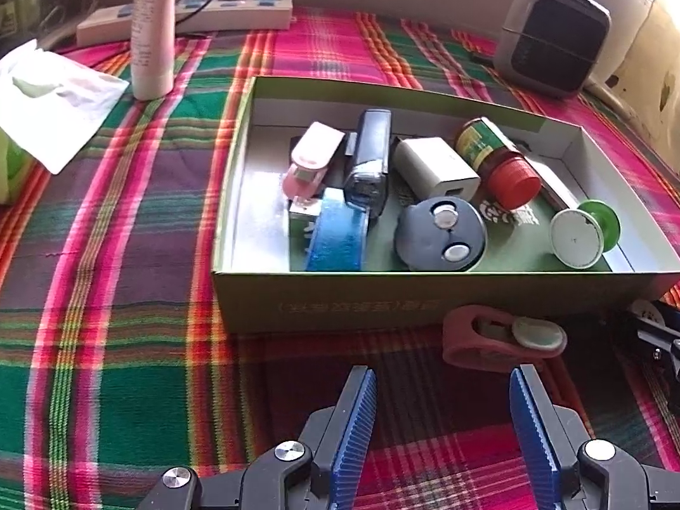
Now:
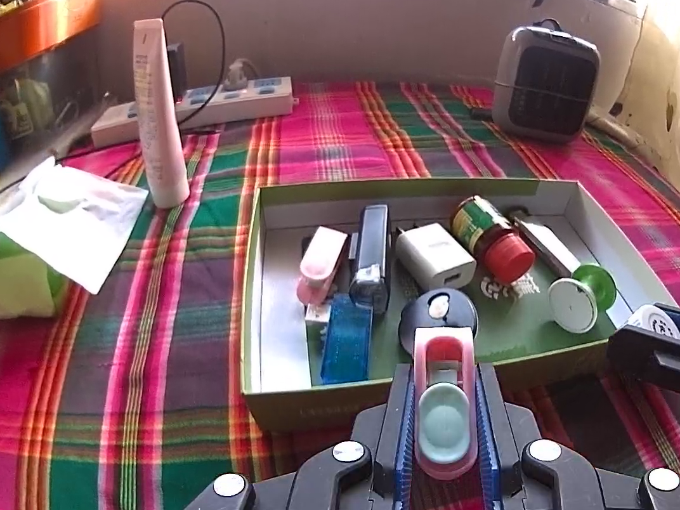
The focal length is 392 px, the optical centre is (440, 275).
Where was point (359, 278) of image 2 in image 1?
[358, 173]
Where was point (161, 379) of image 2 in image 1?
[115, 270]
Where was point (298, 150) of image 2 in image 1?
[293, 59]
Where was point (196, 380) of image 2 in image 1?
[156, 272]
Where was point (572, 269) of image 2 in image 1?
[574, 206]
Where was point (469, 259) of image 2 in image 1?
[473, 175]
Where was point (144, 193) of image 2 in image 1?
[124, 84]
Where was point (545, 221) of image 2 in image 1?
[544, 160]
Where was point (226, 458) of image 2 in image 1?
[180, 364]
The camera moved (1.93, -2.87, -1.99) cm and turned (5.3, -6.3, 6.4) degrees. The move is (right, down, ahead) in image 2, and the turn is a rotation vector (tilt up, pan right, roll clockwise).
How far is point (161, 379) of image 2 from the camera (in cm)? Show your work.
Match in image 1: (115, 270)
Lens distortion: too large to triangulate
Depth ≈ 15.9 cm
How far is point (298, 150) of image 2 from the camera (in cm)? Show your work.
Match in image 1: (293, 59)
Lens distortion: too large to triangulate
Depth ≈ 33.0 cm
